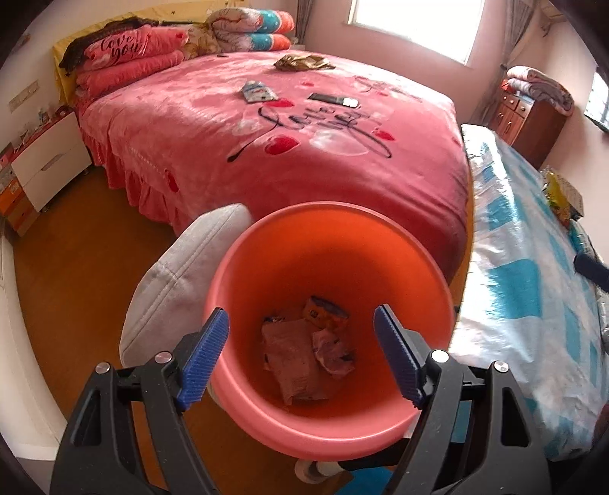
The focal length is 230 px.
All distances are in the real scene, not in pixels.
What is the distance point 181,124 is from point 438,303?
22.19 inches

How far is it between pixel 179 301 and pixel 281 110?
1.483ft

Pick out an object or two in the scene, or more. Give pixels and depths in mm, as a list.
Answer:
- pink bed [286,126]: 394 mm
- orange bin [381,244]: 242 mm
- small packet [257,91]: 516 mm
- white cushion [179,286]: 208 mm
- brown cloth [303,62]: 801 mm
- grey snack bag [295,358]: 307 mm

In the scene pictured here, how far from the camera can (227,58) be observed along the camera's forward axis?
988mm

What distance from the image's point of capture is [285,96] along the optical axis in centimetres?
54.5

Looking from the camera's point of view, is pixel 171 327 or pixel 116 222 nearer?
pixel 171 327

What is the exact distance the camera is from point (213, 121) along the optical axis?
0.405m

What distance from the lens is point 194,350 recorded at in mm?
75

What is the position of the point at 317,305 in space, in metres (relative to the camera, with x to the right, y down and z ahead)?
(0.026, 0.091, 0.363)

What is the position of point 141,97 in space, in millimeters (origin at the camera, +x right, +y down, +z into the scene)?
(-576, -546, 558)

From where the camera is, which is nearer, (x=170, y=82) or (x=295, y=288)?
(x=295, y=288)

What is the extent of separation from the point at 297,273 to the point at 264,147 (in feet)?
0.674

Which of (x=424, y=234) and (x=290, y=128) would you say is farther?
(x=290, y=128)

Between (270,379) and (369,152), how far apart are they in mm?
385

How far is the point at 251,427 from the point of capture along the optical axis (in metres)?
0.108

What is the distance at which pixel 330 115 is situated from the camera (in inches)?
18.31

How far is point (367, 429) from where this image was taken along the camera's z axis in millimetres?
123

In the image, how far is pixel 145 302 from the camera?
0.182m
